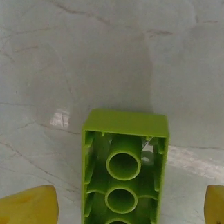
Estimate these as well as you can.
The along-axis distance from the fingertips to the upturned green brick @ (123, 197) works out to 0.016 m.
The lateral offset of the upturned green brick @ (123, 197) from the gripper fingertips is 0.003 m to the left.
